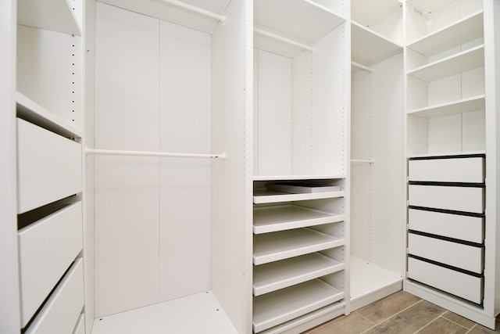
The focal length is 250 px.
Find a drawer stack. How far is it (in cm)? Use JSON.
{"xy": [447, 224], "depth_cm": 177.8}
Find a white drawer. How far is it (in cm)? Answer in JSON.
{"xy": [47, 255], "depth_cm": 84.1}
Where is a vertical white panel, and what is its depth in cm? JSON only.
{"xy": [185, 171], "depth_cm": 179.7}
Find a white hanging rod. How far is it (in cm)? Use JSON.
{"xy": [151, 153], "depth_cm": 142.7}
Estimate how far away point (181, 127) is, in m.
1.785
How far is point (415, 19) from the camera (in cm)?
209.2
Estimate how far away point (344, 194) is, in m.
1.705
